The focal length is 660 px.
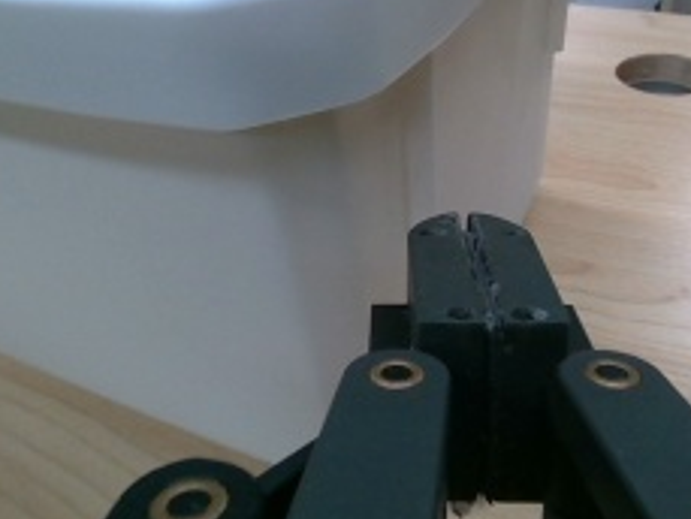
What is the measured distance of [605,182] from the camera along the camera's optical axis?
0.852 ft

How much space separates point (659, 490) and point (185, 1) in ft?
0.26

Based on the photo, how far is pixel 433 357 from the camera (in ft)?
0.26

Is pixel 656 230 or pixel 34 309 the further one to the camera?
pixel 656 230

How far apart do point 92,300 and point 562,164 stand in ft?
0.64

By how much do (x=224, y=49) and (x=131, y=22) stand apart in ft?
0.07

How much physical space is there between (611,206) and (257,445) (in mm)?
161

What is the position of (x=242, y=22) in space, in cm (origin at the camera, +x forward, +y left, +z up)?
(8.2, 1.3, 3.0)

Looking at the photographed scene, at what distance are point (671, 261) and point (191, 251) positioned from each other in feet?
0.55

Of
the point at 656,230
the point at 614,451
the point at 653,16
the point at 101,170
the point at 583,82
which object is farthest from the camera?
the point at 653,16

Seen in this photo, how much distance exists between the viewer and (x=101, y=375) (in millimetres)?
197

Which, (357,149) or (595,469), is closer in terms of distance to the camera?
(595,469)

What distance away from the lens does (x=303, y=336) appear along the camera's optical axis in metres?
0.12

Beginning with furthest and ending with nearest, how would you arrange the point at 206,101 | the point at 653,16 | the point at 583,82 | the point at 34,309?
the point at 653,16
the point at 583,82
the point at 34,309
the point at 206,101

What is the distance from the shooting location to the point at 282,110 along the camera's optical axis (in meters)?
0.08

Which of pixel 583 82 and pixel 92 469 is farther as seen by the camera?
pixel 583 82

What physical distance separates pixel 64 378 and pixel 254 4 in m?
0.17

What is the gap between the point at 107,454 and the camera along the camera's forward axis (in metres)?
0.20

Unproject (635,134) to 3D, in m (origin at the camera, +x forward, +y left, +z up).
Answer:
(0.284, -0.132, 0.057)

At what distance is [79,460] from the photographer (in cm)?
19.6

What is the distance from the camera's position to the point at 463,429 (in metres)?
0.08

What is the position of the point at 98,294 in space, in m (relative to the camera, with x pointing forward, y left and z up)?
(0.166, 0.059, -0.008)

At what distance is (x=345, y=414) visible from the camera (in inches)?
2.62
